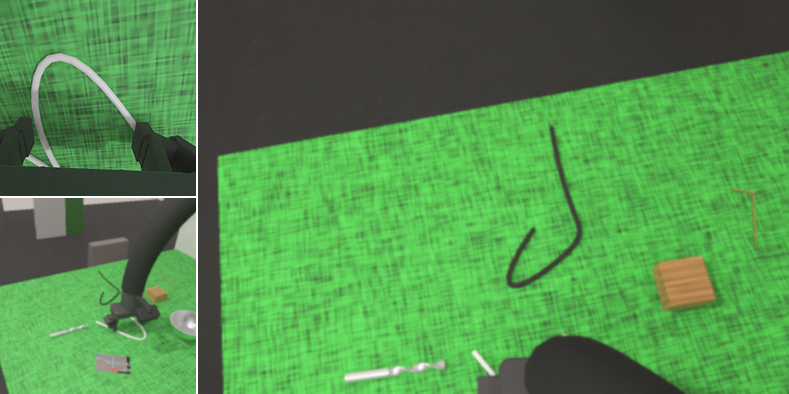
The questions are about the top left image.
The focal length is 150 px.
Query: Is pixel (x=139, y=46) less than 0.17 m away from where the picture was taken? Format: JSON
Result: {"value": true}
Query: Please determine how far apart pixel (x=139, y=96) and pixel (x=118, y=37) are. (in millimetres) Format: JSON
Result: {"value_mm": 45}
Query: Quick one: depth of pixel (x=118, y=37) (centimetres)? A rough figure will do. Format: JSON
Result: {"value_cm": 10}
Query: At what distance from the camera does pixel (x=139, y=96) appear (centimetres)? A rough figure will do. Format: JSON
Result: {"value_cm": 12}
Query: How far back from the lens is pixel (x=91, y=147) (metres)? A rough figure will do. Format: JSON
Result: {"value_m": 0.14}
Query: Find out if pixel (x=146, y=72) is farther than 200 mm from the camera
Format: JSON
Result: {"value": false}
